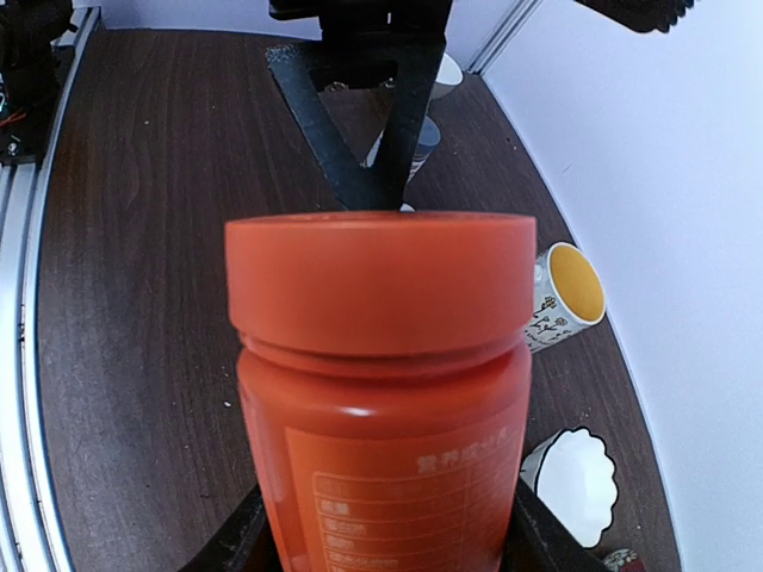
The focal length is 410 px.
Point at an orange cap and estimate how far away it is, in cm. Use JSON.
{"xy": [374, 285], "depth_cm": 4.9}
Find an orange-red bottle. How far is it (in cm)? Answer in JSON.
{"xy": [379, 322], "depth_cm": 5.0}
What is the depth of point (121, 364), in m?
0.265
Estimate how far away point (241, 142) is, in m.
0.408
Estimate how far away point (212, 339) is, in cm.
31.0
